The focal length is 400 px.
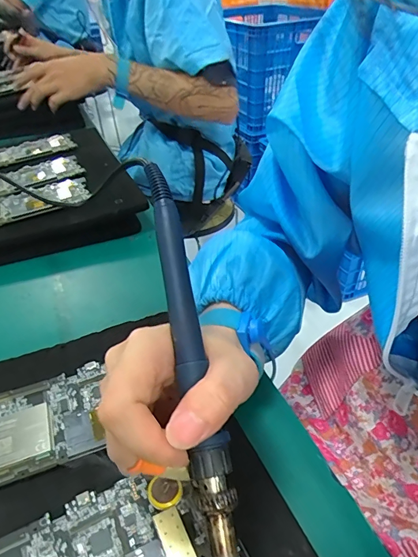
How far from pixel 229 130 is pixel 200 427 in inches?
35.23

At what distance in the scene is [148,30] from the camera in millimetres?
715

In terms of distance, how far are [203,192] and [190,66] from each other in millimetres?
309

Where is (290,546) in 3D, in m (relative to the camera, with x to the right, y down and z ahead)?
(0.044, 0.145, 0.211)

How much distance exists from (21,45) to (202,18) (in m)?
0.521

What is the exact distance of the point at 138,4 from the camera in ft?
2.351

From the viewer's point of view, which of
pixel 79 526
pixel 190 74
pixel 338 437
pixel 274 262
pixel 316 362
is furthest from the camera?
pixel 190 74

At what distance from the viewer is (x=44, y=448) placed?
9.94 inches

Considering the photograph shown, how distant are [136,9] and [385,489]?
0.811 m

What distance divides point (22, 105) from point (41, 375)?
24.32 inches

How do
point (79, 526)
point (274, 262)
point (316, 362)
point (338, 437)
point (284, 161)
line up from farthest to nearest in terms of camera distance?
point (316, 362) → point (338, 437) → point (284, 161) → point (274, 262) → point (79, 526)

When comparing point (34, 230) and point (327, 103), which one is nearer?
point (327, 103)

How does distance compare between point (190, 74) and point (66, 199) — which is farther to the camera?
point (190, 74)

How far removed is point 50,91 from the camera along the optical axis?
0.708 metres

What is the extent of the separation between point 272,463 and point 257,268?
5.25 inches

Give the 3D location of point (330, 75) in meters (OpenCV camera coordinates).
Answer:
(0.086, -0.143, 0.294)

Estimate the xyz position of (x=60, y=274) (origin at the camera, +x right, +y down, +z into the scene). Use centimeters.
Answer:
(-16.2, -0.4, 43.2)

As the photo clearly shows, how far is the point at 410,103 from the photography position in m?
0.202

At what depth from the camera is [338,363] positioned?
402 mm

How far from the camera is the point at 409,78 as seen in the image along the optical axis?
0.674ft

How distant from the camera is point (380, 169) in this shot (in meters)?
0.262

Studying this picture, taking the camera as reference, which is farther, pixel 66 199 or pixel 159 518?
pixel 66 199

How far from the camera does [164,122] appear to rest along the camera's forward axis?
35.87 inches
